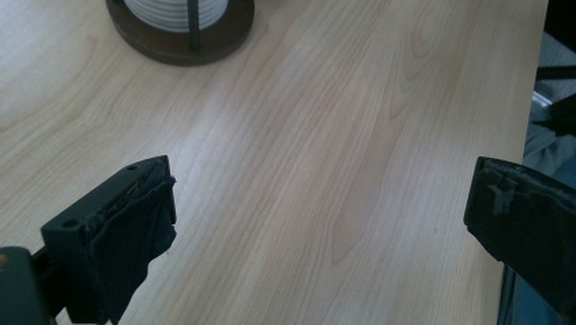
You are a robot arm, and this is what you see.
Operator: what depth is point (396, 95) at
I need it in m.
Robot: 0.254 meters
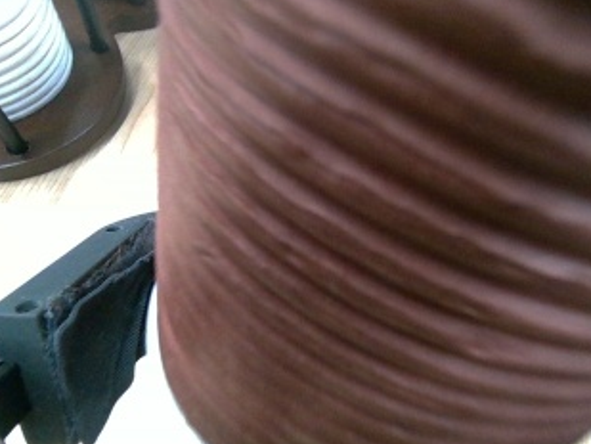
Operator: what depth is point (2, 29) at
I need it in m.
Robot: 0.157 meters
